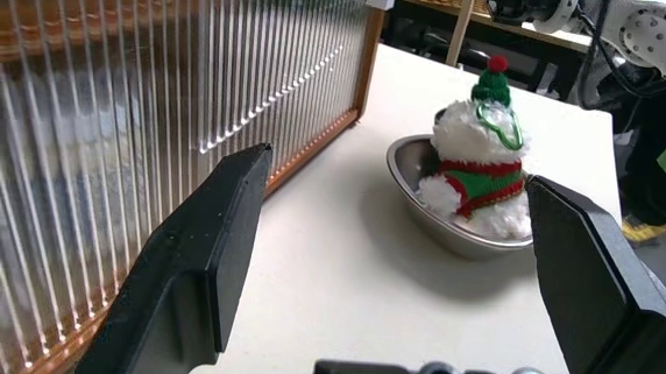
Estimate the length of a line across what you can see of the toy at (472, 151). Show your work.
True span ~ 6.6 cm
Endpoints: (436, 153), (527, 150)
Apparent span = sqrt((527 - 436)**2 + (153 - 150)**2) = 91 px
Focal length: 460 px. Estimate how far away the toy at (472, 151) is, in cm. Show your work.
Distance from the camera = focal length * true span / apparent span = 460 * 6.6 / 91 = 33.4 cm
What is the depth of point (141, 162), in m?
0.203
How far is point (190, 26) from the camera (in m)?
0.200
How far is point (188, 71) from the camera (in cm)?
20.9
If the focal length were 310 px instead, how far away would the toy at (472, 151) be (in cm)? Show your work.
Distance from the camera = focal length * true span / apparent span = 310 * 6.6 / 91 = 22.5 cm
